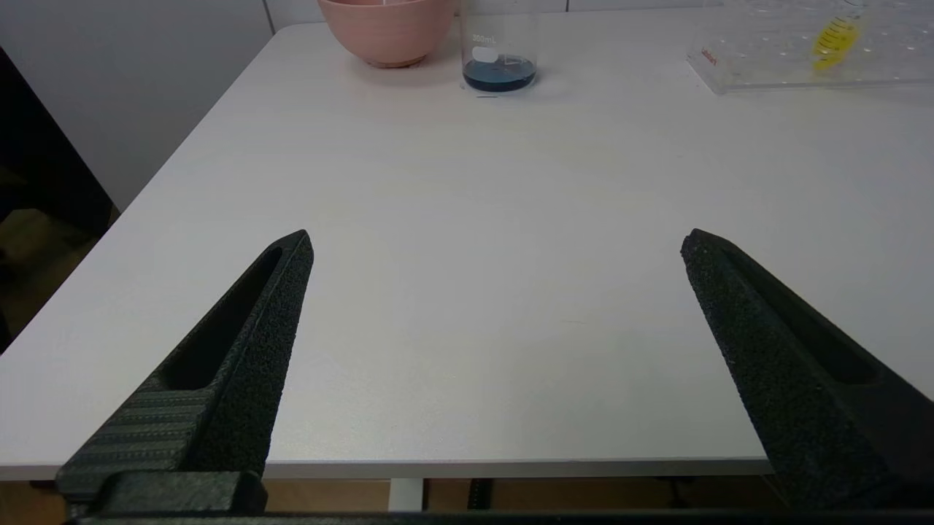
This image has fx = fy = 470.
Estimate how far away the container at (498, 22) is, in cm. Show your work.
Actual size ≈ 7.3 cm
Edges: (461, 46), (538, 46)
Size in pixels = 538 − 461 = 77 px
Depth = focal length × actual size ÷ size in pixels = 470 × 7.3 ÷ 77 = 44.6 cm
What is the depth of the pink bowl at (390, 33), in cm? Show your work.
Actual size ≈ 11.6 cm
Edges: (333, 33), (446, 33)
Size in pixels = 446 − 333 = 113 px
Depth = focal length × actual size ÷ size in pixels = 470 × 11.6 ÷ 113 = 48.2 cm
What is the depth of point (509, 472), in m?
0.209
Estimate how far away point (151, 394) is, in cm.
7.2
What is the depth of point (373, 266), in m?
0.297
